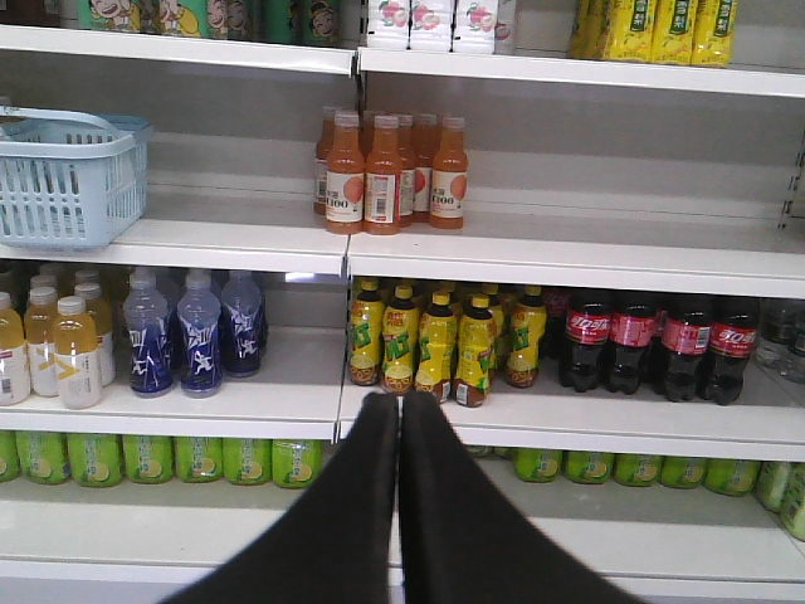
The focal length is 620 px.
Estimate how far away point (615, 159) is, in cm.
126.0
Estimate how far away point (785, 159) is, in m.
1.262
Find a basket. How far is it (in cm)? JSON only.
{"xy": [73, 185], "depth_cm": 85.7}
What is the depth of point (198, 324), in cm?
106.3
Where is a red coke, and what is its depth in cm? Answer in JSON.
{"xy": [585, 324], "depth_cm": 115.3}
